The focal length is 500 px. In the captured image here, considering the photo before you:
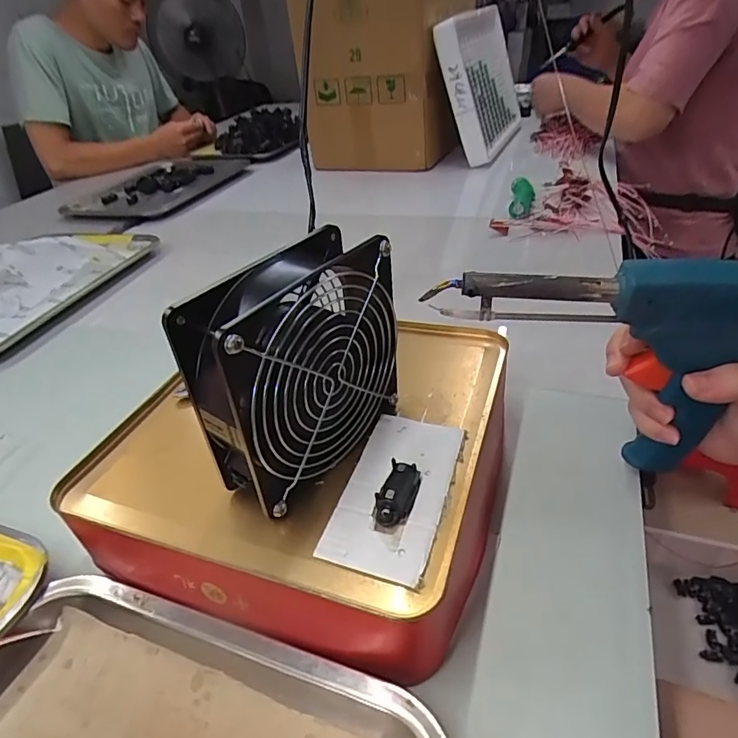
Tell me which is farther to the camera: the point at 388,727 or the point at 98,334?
the point at 98,334

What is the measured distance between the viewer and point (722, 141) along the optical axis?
81.6 cm

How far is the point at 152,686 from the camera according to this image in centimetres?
25.7

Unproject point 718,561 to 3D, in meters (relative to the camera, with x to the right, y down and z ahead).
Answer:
(0.702, 0.387, 0.997)

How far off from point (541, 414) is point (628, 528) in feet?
0.380

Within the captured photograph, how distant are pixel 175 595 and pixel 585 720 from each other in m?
0.218

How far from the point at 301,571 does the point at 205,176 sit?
103.1 centimetres

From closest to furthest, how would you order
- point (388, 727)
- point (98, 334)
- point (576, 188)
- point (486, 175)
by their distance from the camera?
1. point (388, 727)
2. point (98, 334)
3. point (576, 188)
4. point (486, 175)

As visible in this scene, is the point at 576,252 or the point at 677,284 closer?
the point at 677,284

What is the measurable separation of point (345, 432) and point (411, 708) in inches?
5.40

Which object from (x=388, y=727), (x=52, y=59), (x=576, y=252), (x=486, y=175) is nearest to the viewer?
(x=388, y=727)

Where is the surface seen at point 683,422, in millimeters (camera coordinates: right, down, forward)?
(190, 32, 299)

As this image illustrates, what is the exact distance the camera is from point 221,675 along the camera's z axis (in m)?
0.256

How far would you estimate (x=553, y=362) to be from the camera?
1.400 ft

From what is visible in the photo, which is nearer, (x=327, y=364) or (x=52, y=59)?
(x=327, y=364)

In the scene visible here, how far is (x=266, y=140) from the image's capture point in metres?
1.148

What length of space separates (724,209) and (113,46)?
1.371 metres

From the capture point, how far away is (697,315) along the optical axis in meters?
0.250

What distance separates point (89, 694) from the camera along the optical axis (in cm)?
25.9

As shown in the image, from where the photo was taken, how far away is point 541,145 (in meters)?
1.000

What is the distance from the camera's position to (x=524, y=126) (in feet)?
3.762

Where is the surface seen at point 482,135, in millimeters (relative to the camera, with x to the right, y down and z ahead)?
(216, -443, 943)

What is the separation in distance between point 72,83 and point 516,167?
102.3cm
